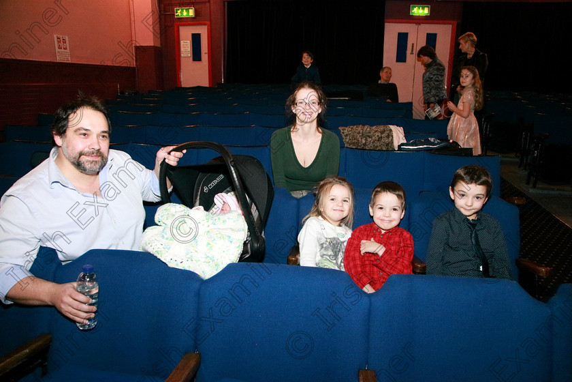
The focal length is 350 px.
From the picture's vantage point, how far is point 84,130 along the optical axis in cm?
146

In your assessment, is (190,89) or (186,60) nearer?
(190,89)

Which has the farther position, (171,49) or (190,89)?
(171,49)

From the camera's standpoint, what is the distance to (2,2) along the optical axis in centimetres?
520

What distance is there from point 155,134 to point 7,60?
3848mm

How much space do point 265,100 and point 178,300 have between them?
16.1 feet

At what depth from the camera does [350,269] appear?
171 centimetres

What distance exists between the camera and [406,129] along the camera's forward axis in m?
3.73

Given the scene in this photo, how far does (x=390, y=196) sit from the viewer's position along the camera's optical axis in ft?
5.78

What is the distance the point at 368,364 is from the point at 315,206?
92 cm

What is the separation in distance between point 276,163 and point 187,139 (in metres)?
1.34

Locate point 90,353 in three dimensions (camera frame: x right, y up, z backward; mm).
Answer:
(-675, -560, -1214)

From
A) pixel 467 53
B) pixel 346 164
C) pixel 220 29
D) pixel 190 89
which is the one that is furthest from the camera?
pixel 220 29

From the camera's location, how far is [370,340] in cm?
110

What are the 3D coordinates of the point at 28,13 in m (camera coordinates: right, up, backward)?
(-4.17, 2.86, -5.68)

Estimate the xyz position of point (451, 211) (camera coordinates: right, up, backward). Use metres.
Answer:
(0.84, -0.10, -1.78)

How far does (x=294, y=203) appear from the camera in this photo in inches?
78.5

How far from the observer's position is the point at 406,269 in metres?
1.69

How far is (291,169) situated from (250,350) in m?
1.48

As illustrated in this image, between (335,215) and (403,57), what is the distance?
9949 mm

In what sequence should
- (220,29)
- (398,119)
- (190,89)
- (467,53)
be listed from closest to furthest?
(398,119), (467,53), (190,89), (220,29)

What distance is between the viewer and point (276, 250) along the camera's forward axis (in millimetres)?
2076

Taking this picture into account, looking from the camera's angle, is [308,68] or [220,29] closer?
[308,68]
